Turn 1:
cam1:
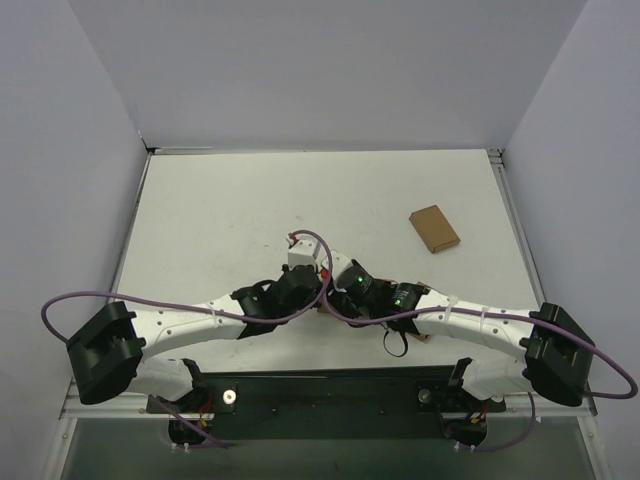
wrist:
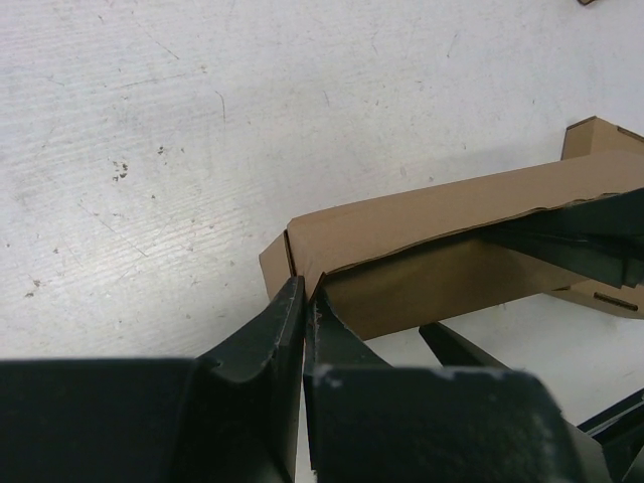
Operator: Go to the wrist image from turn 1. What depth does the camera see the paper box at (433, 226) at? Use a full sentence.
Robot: As far as I can tell, the paper box at (433, 226) is 15.9cm from the camera.
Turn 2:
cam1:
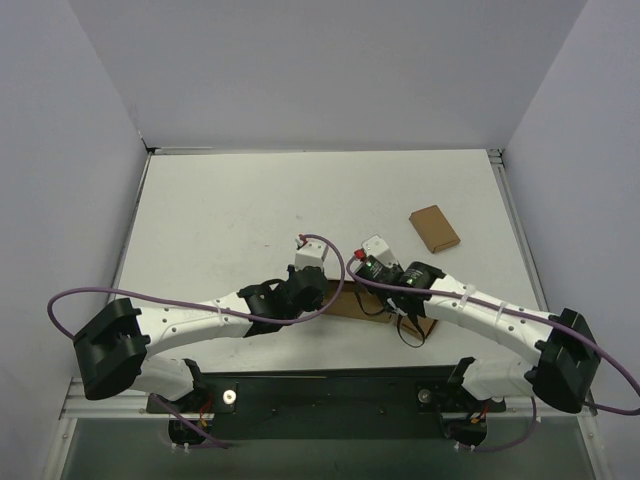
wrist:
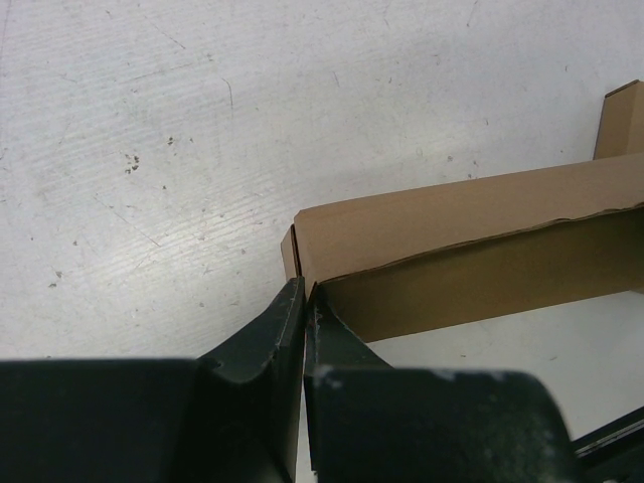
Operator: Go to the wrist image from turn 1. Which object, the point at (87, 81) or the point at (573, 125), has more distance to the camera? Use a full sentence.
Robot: Comparing how far the point at (87, 81) and the point at (573, 125) are from the camera, the farther is the point at (573, 125).
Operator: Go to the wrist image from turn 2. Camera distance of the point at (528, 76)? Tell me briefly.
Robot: The depth at the point at (528, 76) is 27.2cm.
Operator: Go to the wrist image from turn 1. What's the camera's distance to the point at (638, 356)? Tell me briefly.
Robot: The point at (638, 356) is at a depth of 30.8cm.
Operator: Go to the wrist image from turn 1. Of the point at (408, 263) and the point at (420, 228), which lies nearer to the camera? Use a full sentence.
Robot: The nearer to the camera, of the point at (408, 263) and the point at (420, 228), is the point at (420, 228).
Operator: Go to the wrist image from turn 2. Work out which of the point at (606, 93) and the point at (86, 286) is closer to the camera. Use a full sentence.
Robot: Of the point at (606, 93) and the point at (86, 286), the camera is closer to the point at (86, 286).
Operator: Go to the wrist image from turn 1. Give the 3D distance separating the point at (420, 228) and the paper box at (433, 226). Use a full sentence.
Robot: A string stretched from the point at (420, 228) to the paper box at (433, 226) would measure 0.6cm.
